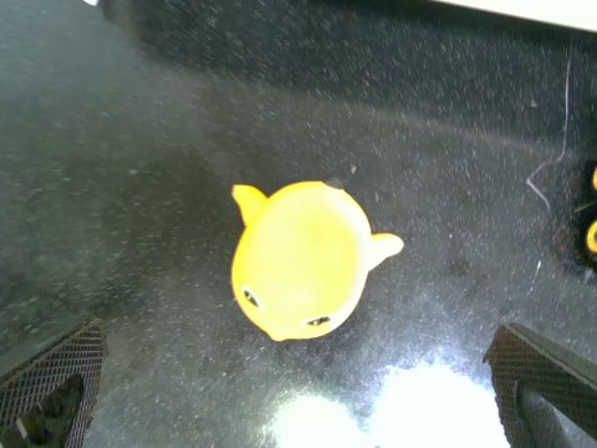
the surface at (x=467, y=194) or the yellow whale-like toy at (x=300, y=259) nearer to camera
yellow whale-like toy at (x=300, y=259)
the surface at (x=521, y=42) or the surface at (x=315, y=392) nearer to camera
surface at (x=315, y=392)
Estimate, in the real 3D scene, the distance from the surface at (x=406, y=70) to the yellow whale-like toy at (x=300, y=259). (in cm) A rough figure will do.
22
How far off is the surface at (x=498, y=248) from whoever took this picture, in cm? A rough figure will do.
29
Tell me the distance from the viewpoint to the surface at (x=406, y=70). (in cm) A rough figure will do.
31
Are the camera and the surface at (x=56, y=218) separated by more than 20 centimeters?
Yes.
